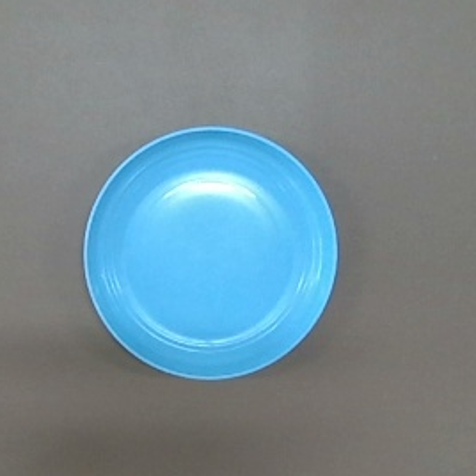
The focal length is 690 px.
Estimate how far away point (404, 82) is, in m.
0.534
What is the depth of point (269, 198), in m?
0.545
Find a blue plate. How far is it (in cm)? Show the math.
Position in the image: (212, 253)
Opposite edges: (84, 253), (336, 253)
Size in pixels = 336 - 84 = 252 px
Physical size ≈ 19.7 cm
Distance from the camera = focal length * physical size / size in pixels = 690 * 19.7 / 252 = 53.9 cm
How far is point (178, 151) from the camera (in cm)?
53.1
